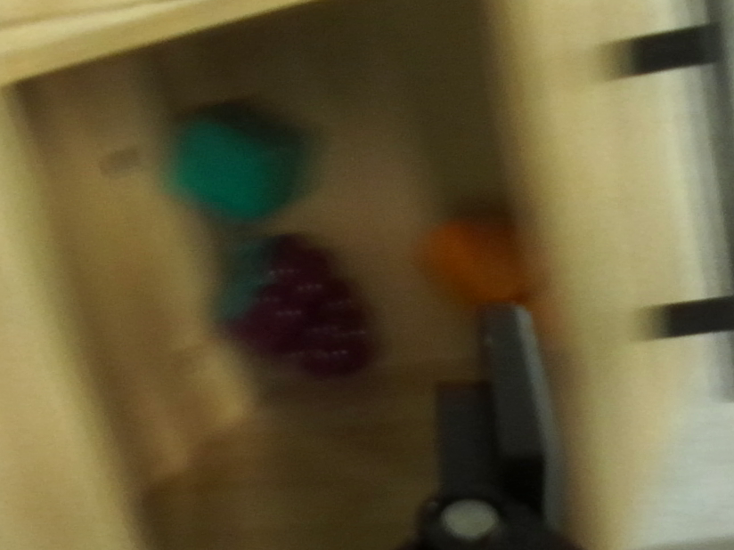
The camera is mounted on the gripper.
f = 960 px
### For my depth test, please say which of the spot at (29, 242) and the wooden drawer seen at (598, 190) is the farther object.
The spot at (29, 242) is more distant.

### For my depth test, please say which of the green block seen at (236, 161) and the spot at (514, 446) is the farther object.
The green block seen at (236, 161) is more distant.

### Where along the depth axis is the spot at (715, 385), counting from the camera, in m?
Close to 0.36 metres.

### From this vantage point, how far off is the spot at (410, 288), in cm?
It's about 38 centimetres away.

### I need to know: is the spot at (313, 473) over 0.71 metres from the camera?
Nope.

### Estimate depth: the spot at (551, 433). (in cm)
It's 12 centimetres away.

